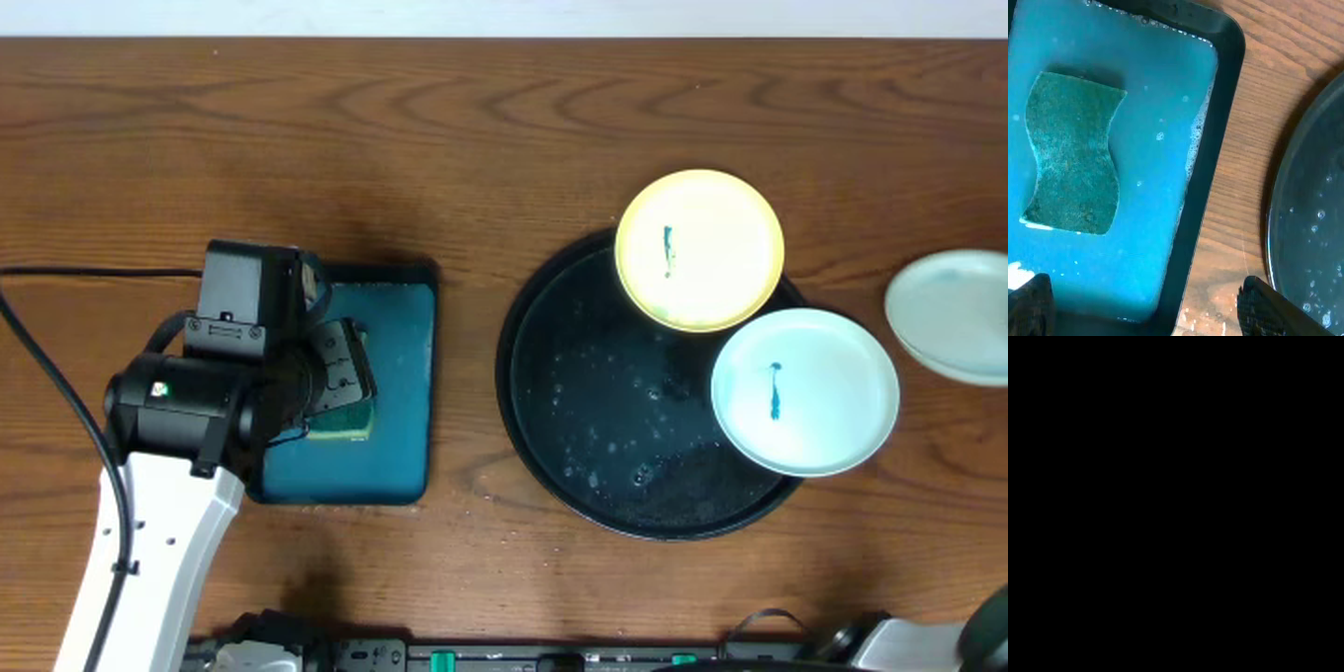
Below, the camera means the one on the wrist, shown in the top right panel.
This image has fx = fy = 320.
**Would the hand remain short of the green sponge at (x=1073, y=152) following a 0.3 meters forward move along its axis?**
no

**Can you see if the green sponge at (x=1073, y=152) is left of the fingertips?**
yes

